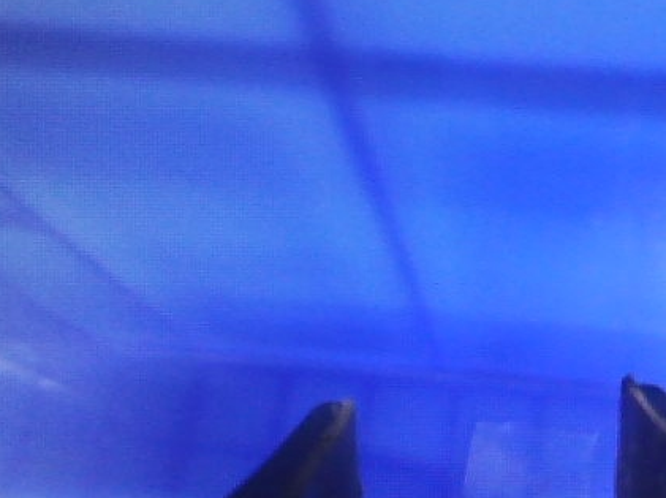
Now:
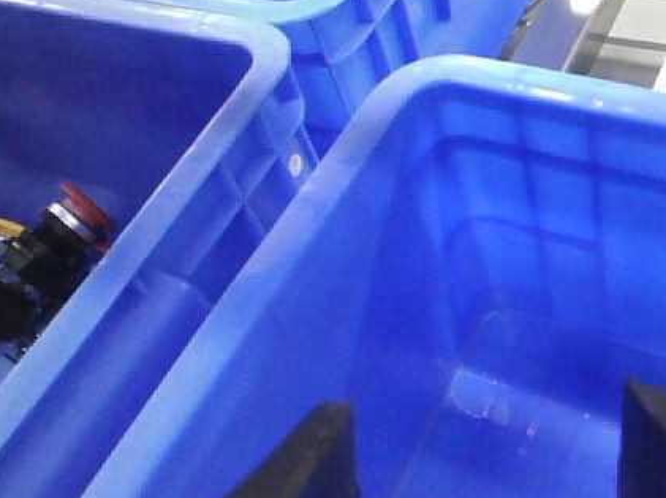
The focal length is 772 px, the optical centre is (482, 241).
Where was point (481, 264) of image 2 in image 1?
out of view
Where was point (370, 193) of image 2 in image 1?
out of view
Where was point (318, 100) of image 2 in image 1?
out of view
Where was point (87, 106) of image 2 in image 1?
out of view
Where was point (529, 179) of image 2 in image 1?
out of view
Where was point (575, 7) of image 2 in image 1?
out of view
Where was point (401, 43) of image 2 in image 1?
out of view
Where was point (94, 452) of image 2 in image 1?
out of view
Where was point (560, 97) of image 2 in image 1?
out of view
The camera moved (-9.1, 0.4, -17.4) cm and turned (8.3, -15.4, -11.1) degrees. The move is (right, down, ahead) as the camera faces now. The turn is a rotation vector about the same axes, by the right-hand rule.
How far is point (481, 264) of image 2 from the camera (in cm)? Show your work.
In image 1: out of view, so can't triangulate
Estimated depth ≈ 35.9 cm
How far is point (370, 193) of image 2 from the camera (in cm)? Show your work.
In image 1: out of view, so can't triangulate
Estimated depth ≈ 27.0 cm
